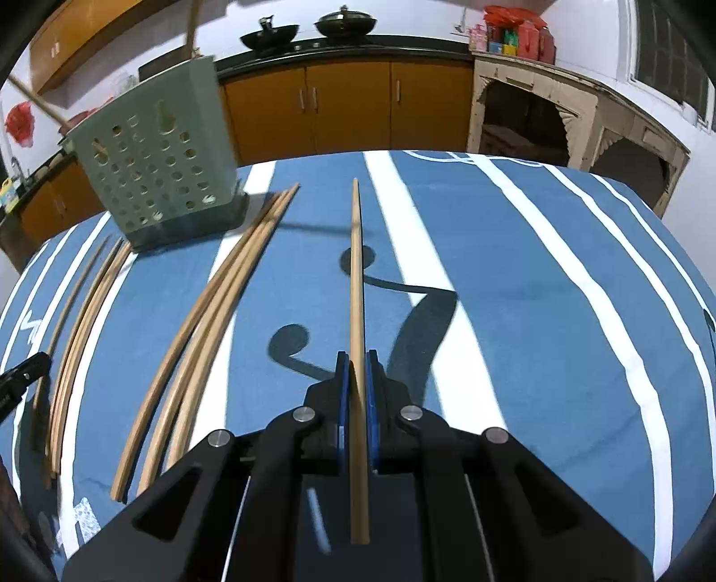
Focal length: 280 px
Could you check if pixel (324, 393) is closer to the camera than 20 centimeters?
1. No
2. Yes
2. Yes
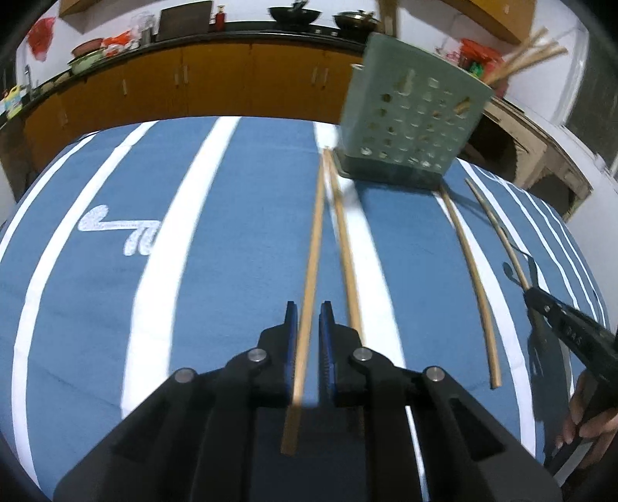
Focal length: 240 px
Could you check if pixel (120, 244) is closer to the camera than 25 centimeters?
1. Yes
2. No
1. Yes
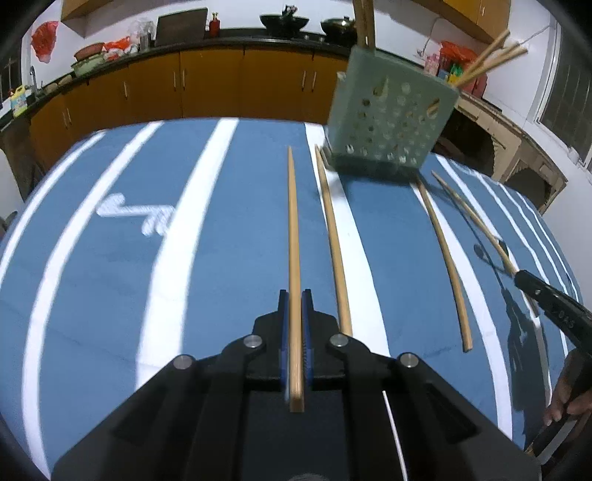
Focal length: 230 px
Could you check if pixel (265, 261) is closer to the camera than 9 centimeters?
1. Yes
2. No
2. No
